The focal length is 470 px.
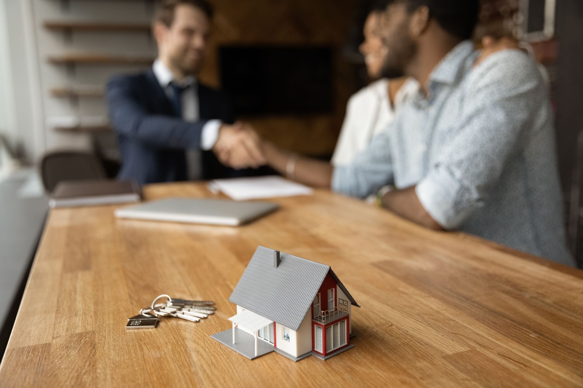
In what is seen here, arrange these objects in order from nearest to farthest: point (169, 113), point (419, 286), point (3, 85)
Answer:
point (419, 286) < point (169, 113) < point (3, 85)

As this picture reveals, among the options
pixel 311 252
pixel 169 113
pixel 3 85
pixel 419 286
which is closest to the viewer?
pixel 419 286

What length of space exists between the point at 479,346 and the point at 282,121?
18.1 ft

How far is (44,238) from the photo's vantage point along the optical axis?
3.54 ft

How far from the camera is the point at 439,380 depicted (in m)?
0.45

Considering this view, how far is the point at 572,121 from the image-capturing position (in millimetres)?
2381

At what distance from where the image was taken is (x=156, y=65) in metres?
2.40

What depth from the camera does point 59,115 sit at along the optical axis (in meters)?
5.17

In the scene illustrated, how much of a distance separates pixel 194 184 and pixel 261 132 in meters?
4.12

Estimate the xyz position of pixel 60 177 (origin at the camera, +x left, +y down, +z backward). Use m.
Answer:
(1.17, -0.09, -2.40)

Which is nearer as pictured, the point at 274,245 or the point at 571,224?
the point at 274,245

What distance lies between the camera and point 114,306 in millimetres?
660

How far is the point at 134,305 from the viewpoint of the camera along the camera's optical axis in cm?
66

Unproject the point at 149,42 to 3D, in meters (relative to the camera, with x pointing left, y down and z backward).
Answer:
(1.58, -1.69, -5.28)

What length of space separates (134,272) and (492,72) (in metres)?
0.94

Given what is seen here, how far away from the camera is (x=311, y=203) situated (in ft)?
4.55

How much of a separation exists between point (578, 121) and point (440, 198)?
5.68ft

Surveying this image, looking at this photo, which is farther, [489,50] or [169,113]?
[169,113]

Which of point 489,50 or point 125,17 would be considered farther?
point 125,17

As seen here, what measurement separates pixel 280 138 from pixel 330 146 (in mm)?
714

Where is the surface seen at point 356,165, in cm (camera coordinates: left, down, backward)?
(-24, -10, -171)

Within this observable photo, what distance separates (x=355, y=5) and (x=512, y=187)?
521 centimetres

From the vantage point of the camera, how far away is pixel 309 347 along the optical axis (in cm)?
51
